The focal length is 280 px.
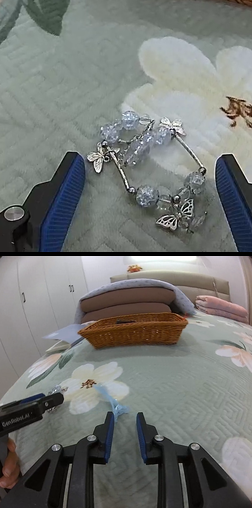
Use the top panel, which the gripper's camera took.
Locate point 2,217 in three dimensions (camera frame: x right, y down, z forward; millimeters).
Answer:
(-38, 29, 79)

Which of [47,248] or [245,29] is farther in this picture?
[245,29]

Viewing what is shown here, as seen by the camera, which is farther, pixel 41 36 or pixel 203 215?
pixel 41 36

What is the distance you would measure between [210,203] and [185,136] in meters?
0.04

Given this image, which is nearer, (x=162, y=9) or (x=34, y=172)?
(x=34, y=172)

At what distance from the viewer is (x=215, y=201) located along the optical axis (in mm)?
124

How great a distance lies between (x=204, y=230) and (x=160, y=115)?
0.07m

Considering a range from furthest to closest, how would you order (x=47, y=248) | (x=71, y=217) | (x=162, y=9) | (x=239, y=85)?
(x=162, y=9), (x=239, y=85), (x=71, y=217), (x=47, y=248)

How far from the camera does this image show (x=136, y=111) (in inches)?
5.91

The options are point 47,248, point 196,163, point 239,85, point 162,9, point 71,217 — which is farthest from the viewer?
point 162,9

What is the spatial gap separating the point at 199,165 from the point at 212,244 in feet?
0.13

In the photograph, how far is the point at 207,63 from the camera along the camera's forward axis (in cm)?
18.5

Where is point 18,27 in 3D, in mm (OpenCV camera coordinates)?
(-79, -68, 183)

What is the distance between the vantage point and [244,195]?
0.09 meters

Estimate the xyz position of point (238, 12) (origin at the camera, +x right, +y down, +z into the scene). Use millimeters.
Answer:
(112, -111, 244)

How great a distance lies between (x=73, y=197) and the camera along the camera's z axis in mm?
106

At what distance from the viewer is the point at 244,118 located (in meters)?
0.16

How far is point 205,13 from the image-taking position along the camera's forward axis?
23.0 centimetres

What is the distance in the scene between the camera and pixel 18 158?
12.4 centimetres

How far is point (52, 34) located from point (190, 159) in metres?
0.12

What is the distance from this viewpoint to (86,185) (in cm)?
12.2

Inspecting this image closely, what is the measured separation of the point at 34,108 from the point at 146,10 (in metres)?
0.13
